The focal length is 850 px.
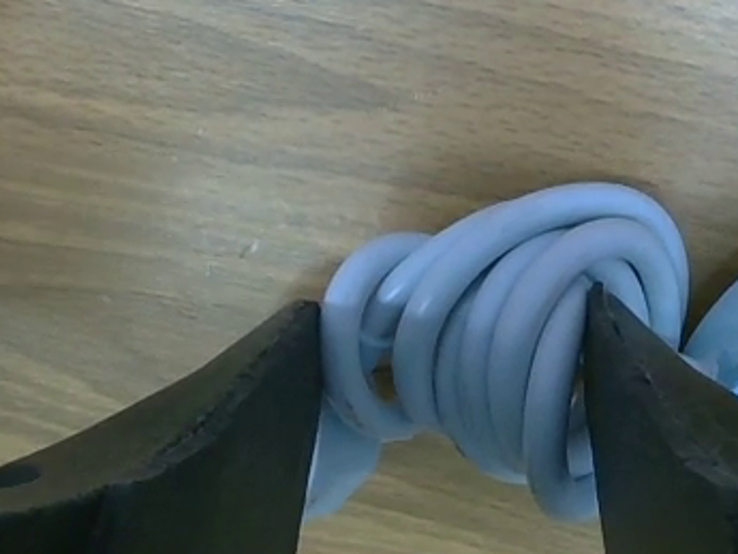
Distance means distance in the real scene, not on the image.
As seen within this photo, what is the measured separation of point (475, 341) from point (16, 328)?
0.12 meters

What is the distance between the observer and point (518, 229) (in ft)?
0.47

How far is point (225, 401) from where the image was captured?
0.333 ft

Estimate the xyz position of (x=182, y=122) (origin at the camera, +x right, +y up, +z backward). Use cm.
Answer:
(-3.8, 3.2, -18.1)

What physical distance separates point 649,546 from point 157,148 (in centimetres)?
13.3

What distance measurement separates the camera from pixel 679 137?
6.34 inches

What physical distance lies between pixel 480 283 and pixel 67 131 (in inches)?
3.85

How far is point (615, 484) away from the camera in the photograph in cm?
10.9

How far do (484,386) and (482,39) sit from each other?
68mm

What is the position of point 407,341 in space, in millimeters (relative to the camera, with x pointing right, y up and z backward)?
(7, -11, -145)

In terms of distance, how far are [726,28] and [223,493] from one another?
0.406 ft

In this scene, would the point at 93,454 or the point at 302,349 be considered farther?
the point at 302,349

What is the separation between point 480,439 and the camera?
0.15 meters

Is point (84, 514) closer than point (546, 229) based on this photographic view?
Yes

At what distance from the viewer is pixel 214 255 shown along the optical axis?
19.0cm

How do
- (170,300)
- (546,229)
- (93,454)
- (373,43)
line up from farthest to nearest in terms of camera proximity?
1. (170,300)
2. (373,43)
3. (546,229)
4. (93,454)

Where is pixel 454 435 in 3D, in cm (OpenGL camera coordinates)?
(1.6, -2.8, -15.3)

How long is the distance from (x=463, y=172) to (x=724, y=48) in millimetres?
57

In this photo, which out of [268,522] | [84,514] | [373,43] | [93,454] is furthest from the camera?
[373,43]

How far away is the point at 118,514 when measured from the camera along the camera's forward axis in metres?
0.07

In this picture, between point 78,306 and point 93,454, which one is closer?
point 93,454

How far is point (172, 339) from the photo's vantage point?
19.9 cm

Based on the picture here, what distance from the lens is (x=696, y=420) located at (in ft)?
0.29
